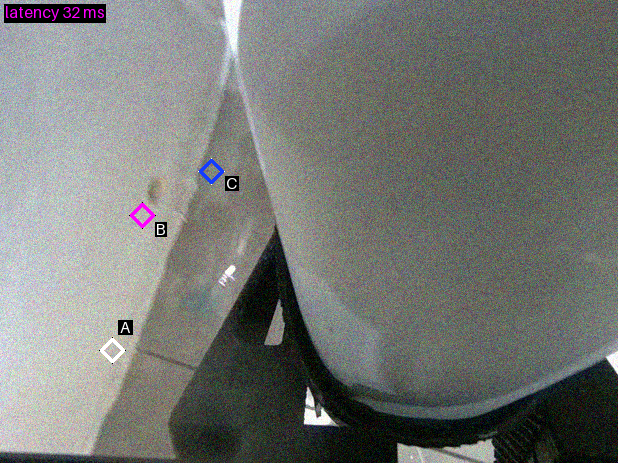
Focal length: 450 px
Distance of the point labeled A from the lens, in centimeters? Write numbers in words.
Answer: Twenty-nine centimetres
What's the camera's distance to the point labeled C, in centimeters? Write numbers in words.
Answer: Thirty-three centimetres
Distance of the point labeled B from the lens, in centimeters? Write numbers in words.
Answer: Twenty-nine centimetres
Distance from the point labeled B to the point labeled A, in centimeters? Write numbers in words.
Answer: Nine centimetres
